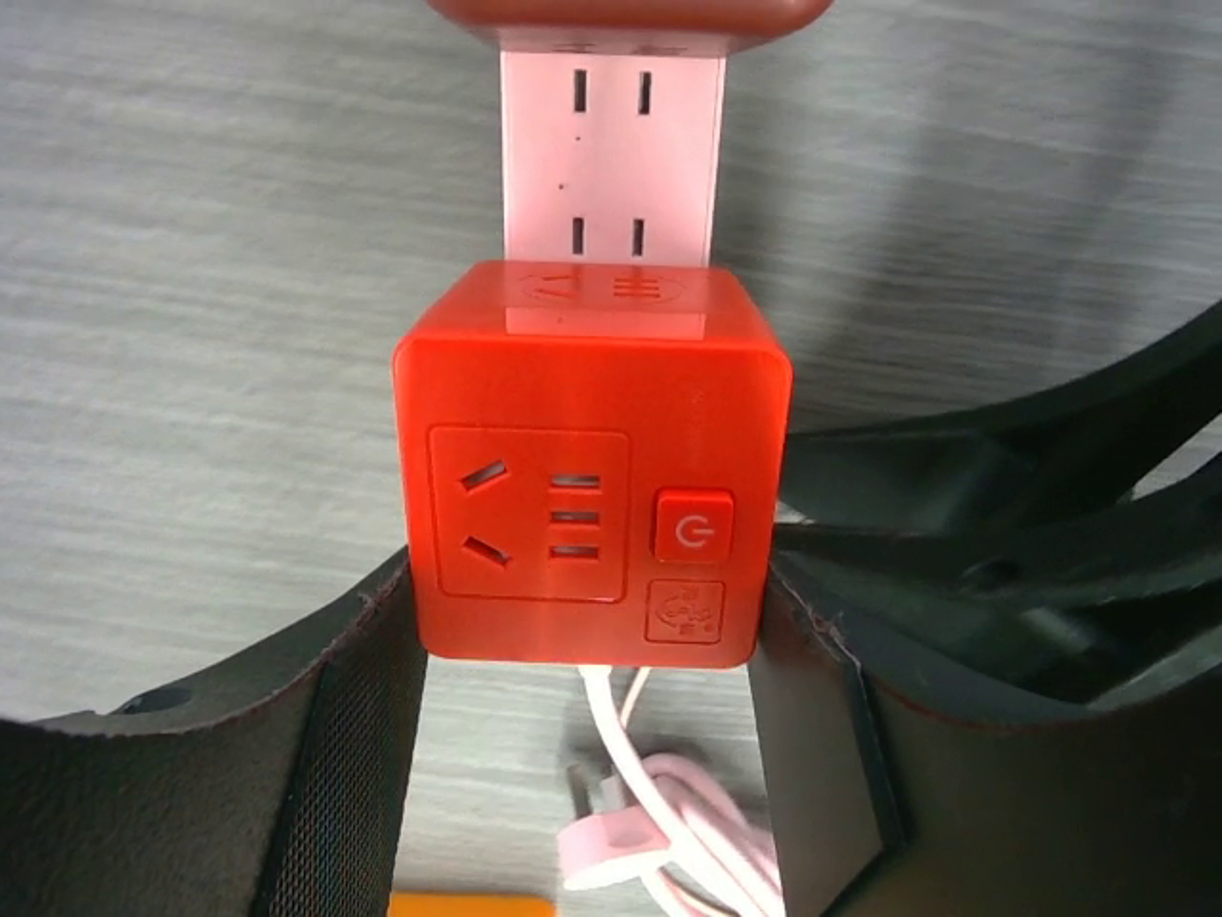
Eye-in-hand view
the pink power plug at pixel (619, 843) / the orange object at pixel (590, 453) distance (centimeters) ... 18.3
